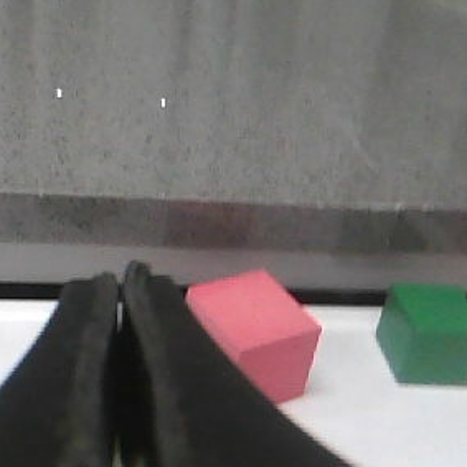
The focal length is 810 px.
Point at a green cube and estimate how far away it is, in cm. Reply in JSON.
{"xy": [431, 329], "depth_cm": 52.2}
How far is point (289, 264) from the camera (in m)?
0.578
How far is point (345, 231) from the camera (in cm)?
56.5
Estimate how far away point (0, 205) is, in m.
0.531
